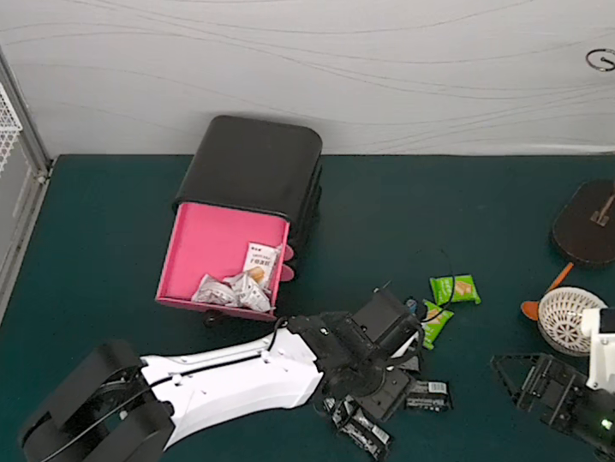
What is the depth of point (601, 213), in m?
1.11
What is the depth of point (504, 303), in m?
1.02
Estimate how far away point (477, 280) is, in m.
1.05
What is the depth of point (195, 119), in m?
1.20
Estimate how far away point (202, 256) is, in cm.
93.9
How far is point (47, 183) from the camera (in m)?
1.23
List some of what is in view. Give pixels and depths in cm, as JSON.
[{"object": "orange spoon", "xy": [530, 309], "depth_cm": 100.6}, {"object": "black mug tree stand", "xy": [600, 224], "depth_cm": 112.3}]
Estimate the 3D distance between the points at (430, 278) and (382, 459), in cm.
31.5
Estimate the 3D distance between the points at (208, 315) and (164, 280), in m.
0.08
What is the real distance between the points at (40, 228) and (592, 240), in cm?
99.1
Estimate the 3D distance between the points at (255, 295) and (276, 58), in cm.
46.1
